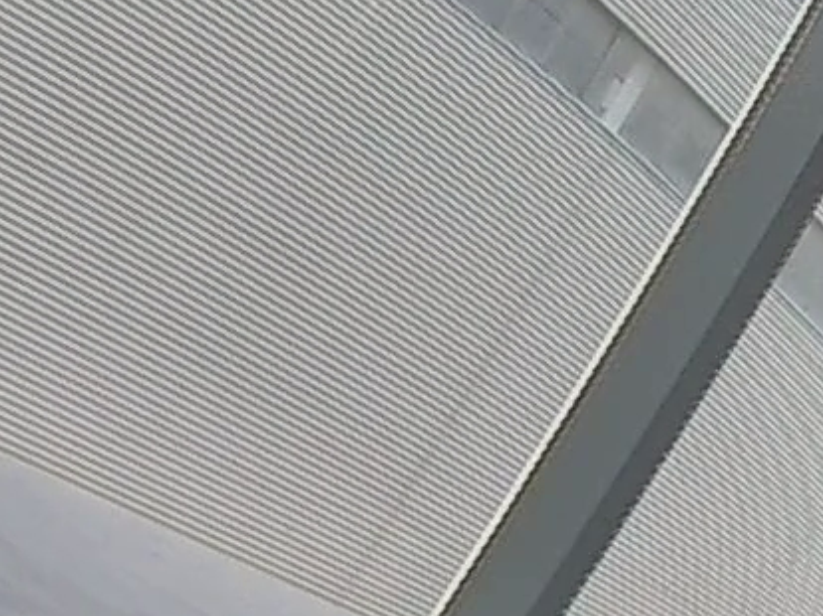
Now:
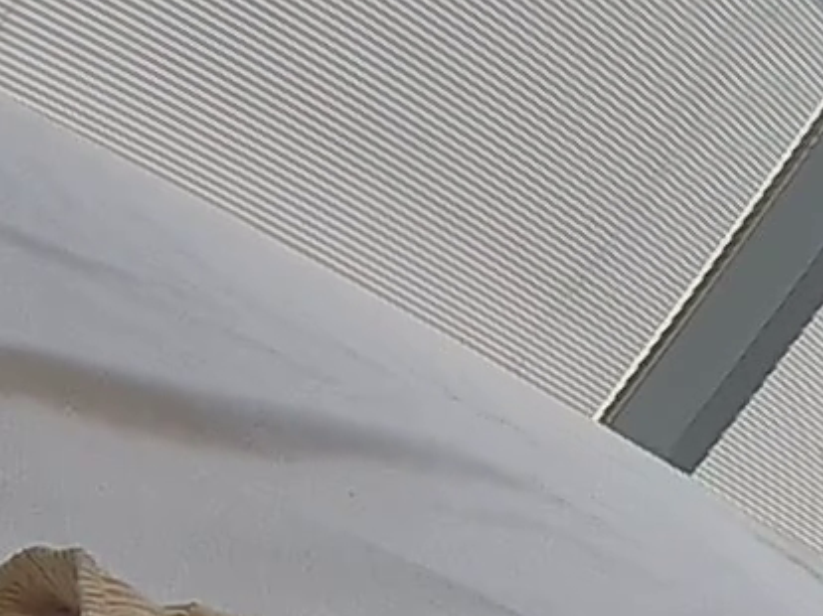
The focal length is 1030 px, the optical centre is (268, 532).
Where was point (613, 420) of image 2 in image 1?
out of view
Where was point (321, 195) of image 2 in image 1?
[140, 442]
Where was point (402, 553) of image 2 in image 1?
out of view
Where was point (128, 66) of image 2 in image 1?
out of view
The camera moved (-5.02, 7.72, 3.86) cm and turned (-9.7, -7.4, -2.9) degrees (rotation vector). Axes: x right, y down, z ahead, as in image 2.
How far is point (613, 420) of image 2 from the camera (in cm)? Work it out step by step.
In image 1: out of view, so can't triangulate
Estimated depth ≈ 147.9 cm
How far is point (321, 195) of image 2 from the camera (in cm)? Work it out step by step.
In image 1: (140, 442)
Lens distortion: too large to triangulate
Estimated depth ≈ 123.4 cm
